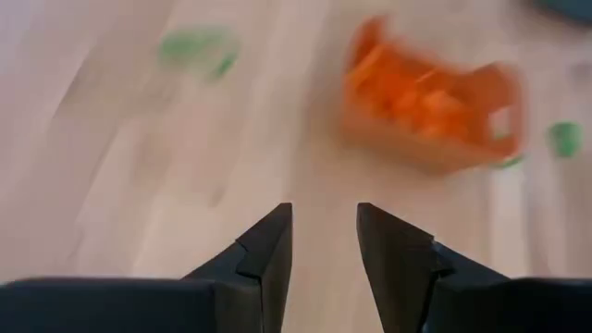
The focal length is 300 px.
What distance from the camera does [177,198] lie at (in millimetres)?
225

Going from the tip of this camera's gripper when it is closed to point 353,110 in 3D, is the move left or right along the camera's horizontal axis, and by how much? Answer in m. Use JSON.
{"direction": "right", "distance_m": 0.033}

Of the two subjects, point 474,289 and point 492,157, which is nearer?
point 474,289

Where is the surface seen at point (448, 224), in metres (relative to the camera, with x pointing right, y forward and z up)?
(0.135, 0.269, -0.050)

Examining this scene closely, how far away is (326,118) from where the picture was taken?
0.275 metres

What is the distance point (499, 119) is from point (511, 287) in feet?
0.946

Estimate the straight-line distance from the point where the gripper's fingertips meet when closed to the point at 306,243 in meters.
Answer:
0.132

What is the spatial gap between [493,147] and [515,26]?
8.82 inches

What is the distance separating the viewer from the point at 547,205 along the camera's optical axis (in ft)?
0.983

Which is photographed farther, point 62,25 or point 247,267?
point 62,25

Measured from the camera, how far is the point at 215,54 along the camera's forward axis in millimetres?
271

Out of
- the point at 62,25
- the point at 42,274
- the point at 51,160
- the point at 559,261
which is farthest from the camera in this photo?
the point at 559,261

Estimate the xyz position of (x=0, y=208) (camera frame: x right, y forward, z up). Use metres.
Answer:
(-0.199, 0.199, -0.026)

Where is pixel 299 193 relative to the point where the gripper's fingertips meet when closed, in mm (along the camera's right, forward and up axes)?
(-9, 138, -1)

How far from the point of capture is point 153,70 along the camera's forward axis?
0.253 metres

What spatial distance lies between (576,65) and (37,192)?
0.584 meters

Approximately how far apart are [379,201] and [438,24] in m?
0.234

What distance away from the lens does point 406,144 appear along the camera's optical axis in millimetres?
246

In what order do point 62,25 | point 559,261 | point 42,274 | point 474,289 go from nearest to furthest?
point 474,289, point 42,274, point 62,25, point 559,261

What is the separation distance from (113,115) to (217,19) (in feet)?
0.428

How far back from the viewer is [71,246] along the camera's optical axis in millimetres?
201

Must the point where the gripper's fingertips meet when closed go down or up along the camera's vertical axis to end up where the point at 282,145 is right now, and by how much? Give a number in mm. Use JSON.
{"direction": "up", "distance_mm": 39}

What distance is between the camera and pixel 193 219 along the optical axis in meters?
0.223

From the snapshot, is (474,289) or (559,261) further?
(559,261)

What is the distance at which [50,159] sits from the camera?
21.4cm

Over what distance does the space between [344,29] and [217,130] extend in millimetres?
176

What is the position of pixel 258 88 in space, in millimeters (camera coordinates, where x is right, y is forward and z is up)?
(-36, 269, 73)
